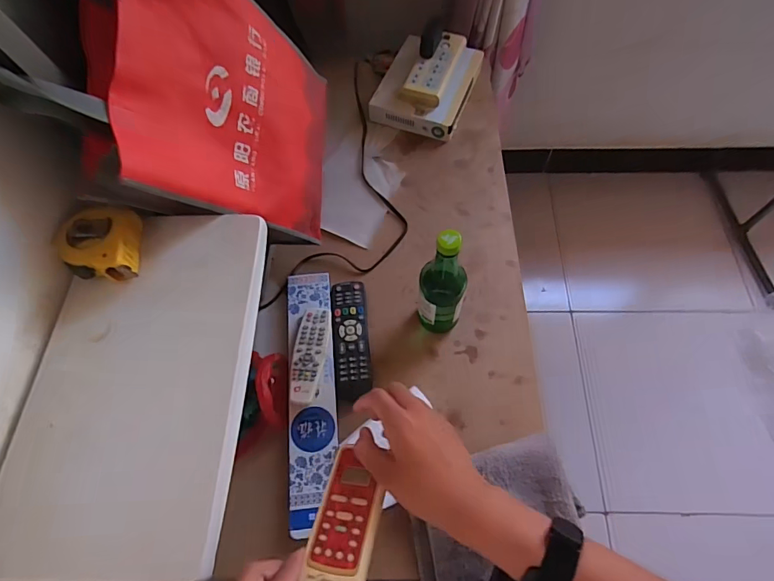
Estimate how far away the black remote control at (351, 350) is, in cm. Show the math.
Opposite edges: (345, 281), (353, 402)
Actual span parallel to the image plane ≈ 18.2 cm
Span in pixels = √((353 - 345)² + (402 - 281)²) = 121 px
Focal length ≈ 440 px
Depth = focal length × actual span / span in pixels = 440 × 18.2 / 121 = 66.2 cm
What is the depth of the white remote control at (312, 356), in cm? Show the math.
Opposite edges: (319, 308), (300, 405)
Actual span parallel to the image plane ≈ 14.2 cm
Span in pixels = √((319 - 300)² + (405 - 308)²) = 99 px
Depth = focal length × actual span / span in pixels = 440 × 14.2 / 99 = 63.1 cm
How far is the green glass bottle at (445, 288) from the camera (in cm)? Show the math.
Opposite edges: (444, 230), (442, 333)
Actual span parallel to the image plane ≈ 13.8 cm
Span in pixels = √((444 - 442)² + (333 - 230)²) = 103 px
Depth = focal length × actual span / span in pixels = 440 × 13.8 / 103 = 59.0 cm
